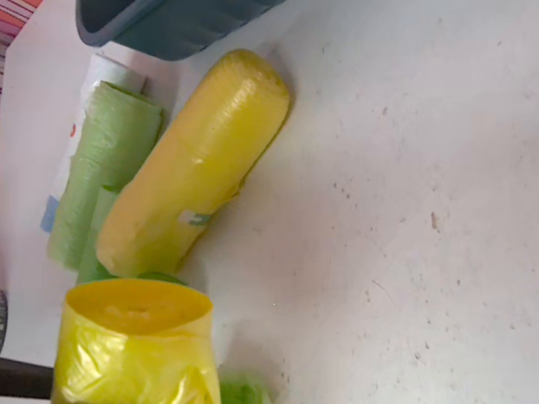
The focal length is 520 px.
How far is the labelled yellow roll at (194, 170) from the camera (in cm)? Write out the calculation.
True size ≈ 5.2 cm
Endpoints: (157, 144), (232, 197)
Size in the image = √((232 - 157)² + (197 - 144)²) = 92 px
Distance = focal length · true size / size in the image = 520 · 5.2 / 92 = 29.4 cm
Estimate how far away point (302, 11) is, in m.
0.32
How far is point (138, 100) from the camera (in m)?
0.39
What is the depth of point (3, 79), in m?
0.83
